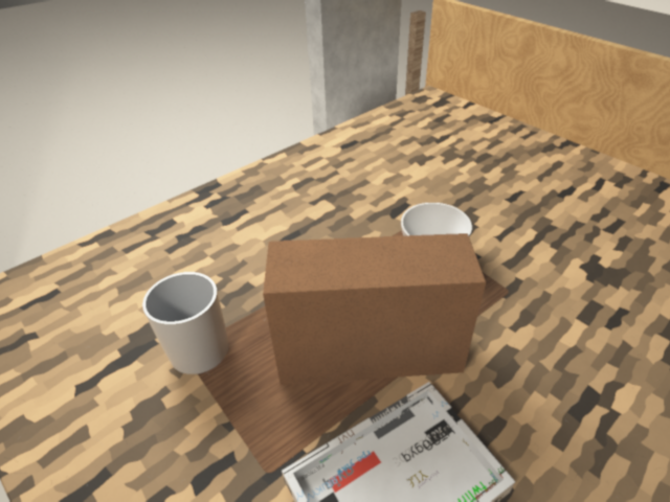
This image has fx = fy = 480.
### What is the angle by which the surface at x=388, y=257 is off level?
0°.

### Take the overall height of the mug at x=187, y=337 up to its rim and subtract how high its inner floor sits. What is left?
10 centimetres.

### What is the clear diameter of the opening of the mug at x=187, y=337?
8 centimetres.

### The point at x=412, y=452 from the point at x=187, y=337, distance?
29 centimetres.

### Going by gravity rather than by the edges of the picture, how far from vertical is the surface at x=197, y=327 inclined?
1°.

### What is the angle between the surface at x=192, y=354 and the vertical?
3°.

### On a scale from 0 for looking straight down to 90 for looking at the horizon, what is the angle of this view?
48°.

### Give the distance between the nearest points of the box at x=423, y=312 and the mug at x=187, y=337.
7 centimetres.

